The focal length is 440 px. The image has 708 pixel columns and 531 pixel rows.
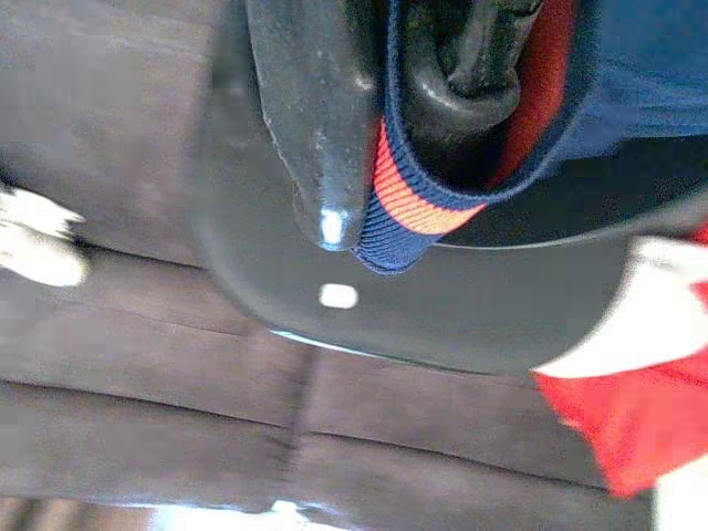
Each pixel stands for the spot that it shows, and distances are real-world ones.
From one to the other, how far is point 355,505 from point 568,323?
0.702 meters

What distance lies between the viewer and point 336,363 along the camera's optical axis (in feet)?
3.107

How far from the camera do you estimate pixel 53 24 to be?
55.7 cm

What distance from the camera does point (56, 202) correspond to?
30.79 inches

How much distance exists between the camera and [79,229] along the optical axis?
85.3 cm

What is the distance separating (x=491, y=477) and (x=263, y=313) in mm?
766

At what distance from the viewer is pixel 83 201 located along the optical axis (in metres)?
0.772

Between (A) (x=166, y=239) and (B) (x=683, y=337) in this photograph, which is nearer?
(B) (x=683, y=337)

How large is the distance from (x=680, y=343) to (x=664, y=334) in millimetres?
35

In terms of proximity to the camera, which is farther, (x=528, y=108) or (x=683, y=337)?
(x=683, y=337)

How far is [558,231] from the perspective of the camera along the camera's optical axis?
12.71 inches

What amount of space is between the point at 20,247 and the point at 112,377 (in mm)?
303

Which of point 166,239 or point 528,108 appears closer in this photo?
point 528,108

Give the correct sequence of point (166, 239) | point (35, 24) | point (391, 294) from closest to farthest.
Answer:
point (391, 294) → point (35, 24) → point (166, 239)

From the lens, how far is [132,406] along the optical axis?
914mm

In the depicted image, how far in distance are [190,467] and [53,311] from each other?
0.422 meters

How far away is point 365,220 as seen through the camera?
2.89 inches

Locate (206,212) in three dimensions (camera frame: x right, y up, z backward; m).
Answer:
(-0.126, 0.049, -0.378)

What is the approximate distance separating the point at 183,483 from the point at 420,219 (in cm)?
102.9

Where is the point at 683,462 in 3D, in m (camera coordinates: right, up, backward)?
(0.585, -0.345, -0.794)

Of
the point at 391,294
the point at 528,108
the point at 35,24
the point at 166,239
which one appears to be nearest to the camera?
the point at 528,108

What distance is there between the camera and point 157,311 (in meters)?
0.911

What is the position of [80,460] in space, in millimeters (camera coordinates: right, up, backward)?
(-556, -384, -892)
